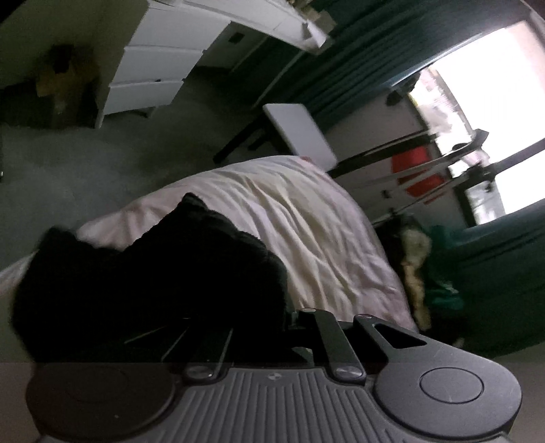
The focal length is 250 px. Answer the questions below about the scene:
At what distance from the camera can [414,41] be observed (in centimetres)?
103.0

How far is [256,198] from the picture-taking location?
38.3cm

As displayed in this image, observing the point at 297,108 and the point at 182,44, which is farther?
the point at 297,108

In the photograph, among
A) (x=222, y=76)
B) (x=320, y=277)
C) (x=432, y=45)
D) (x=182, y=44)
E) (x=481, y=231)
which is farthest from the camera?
(x=222, y=76)

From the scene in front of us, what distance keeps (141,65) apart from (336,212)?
83.0 cm

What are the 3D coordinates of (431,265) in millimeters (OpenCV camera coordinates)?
(917, 167, 1305)

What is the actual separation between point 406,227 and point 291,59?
1285mm

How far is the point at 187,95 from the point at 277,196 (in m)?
1.265

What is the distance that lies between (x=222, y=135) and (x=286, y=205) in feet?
3.709

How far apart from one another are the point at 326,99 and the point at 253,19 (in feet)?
2.782

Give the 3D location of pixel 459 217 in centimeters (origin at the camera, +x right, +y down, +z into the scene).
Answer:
(123.1, -13.8, 139.2)

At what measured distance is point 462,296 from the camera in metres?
1.366

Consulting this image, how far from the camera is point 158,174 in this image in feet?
3.283

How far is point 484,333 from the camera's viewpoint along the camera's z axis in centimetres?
132.4

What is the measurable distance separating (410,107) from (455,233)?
0.869 metres

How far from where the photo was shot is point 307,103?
5.148 feet

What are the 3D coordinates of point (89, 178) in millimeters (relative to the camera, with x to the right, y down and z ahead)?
(-720, -230, 771)

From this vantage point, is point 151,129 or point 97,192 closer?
point 97,192

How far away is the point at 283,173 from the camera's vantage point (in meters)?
0.458

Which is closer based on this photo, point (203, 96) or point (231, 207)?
point (231, 207)

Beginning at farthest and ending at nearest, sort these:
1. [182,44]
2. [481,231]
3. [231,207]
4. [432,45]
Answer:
[481,231] → [432,45] → [182,44] → [231,207]

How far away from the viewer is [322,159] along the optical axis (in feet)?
3.750

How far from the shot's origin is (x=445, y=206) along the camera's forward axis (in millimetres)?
1415
